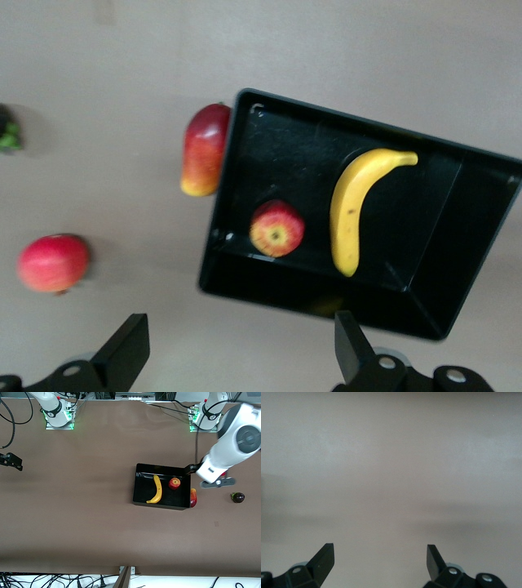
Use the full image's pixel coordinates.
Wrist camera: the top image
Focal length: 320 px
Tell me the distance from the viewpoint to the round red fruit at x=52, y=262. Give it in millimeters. around 410 mm
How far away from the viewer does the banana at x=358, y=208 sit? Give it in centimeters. around 41.7 cm
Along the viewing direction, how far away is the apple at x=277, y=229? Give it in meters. around 0.394 m
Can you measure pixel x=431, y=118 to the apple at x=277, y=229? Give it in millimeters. around 253 mm
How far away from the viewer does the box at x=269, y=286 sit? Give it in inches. around 16.4 in
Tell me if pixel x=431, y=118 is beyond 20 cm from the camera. yep
